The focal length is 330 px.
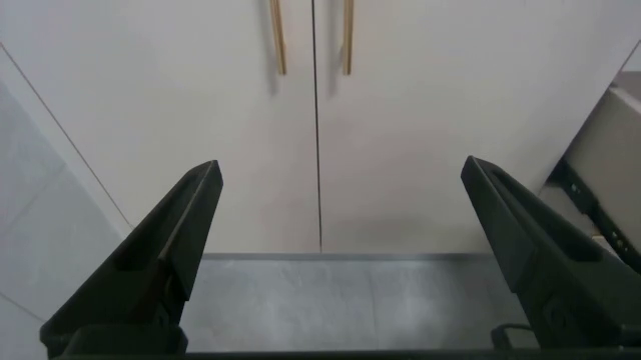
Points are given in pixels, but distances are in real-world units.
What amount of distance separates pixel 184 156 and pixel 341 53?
0.262 m

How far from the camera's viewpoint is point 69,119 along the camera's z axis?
428mm

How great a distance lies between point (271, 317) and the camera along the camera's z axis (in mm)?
671

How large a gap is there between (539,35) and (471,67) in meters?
0.075

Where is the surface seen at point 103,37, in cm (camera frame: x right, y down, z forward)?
(-23.6, -16.0, 35.2)

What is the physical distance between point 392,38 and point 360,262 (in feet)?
1.698

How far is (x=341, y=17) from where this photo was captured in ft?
1.115

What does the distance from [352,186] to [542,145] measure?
0.281 m

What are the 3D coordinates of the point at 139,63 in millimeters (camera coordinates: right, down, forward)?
(-207, -138, 372)

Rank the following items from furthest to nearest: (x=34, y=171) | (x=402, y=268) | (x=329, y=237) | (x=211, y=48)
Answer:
1. (x=402, y=268)
2. (x=329, y=237)
3. (x=34, y=171)
4. (x=211, y=48)

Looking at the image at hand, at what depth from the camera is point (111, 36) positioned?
0.351m

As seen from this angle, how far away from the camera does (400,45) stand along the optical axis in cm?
36.1

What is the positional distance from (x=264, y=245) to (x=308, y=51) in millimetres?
382

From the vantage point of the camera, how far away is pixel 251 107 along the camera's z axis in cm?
41.1

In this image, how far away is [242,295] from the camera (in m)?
0.698

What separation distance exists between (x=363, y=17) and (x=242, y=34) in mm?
129

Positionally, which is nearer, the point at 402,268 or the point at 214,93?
the point at 214,93

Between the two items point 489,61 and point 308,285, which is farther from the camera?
point 308,285

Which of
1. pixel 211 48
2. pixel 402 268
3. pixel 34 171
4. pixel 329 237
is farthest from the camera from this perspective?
pixel 402 268

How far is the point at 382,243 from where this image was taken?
61.8 centimetres

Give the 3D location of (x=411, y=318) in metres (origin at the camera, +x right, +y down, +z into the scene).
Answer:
(0.187, 0.277, 0.665)

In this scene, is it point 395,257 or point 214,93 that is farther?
point 395,257

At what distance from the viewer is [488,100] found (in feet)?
1.353
